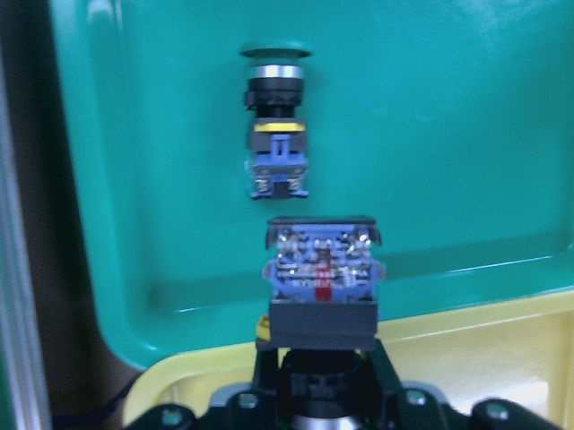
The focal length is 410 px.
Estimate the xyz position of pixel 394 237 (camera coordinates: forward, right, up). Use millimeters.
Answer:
(265, 65, -16)

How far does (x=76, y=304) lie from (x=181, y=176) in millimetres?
95

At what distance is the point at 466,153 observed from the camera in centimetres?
26.4

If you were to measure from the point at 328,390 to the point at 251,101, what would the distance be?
5.56 inches

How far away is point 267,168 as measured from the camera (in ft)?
0.691

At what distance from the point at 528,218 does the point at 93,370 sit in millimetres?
296

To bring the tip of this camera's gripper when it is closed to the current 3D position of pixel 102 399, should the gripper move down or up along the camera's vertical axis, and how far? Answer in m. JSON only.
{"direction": "down", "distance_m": 0.054}

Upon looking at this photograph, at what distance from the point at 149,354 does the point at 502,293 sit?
0.215 meters

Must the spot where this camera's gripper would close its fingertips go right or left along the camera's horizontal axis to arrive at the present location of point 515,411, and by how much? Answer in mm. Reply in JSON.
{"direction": "right", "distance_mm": 45}

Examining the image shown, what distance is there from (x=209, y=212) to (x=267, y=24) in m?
0.110

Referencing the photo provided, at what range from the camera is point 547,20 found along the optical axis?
25.8 cm

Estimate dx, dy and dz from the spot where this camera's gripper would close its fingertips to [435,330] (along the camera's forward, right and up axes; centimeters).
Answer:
(8.9, 7.5, -1.1)

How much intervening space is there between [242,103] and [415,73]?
10.5cm

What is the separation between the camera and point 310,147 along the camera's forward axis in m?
0.245

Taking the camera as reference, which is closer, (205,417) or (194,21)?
(205,417)

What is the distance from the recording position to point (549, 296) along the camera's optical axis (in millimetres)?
260

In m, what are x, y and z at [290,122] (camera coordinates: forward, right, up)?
(0.206, -0.001, 0.045)

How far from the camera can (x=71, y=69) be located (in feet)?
0.621

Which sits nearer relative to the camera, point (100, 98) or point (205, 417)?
point (205, 417)

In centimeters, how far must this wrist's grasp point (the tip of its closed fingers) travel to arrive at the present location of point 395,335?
9.9

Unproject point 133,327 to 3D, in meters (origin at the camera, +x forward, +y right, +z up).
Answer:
(0.219, -0.084, -0.061)

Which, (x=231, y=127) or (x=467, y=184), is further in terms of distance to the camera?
(x=467, y=184)

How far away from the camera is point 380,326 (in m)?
0.240

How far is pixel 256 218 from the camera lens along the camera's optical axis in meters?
0.247

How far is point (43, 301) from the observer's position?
0.762 feet

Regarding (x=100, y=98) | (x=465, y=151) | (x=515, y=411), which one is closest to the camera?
(x=515, y=411)

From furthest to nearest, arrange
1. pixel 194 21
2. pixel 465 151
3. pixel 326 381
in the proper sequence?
pixel 465 151 → pixel 194 21 → pixel 326 381
